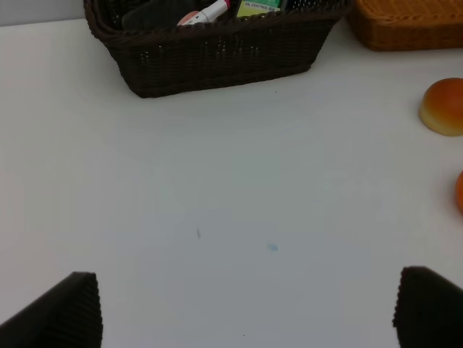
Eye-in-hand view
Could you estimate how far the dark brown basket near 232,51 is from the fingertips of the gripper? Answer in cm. 41.6 centimeters
